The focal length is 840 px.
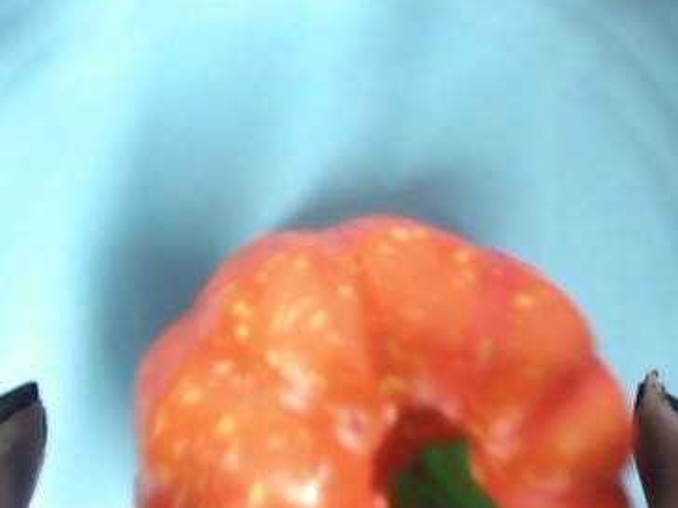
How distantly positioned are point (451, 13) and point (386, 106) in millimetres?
22

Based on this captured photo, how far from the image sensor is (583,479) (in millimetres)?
116

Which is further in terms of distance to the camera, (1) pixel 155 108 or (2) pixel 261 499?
(1) pixel 155 108

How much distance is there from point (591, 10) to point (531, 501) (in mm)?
95

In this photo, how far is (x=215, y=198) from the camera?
0.548 feet

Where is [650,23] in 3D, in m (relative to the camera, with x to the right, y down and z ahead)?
(0.059, -0.044, 0.158)

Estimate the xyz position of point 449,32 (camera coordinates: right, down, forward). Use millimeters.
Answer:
(22, -44, 167)

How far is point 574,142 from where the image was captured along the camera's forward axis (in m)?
0.169

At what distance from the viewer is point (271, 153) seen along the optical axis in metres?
0.168

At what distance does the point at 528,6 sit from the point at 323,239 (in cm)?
7.4

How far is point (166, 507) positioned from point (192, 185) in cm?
7.1

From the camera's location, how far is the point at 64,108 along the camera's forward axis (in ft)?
0.531

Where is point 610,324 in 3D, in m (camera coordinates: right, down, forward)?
(0.055, 0.014, 0.171)

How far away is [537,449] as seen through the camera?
115 millimetres

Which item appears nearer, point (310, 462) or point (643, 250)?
point (310, 462)

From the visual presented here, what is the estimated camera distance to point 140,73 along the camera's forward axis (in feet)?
0.537

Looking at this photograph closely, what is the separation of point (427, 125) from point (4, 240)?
3.38 inches

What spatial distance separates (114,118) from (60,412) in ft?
0.211

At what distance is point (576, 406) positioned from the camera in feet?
0.379

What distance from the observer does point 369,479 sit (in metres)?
0.112
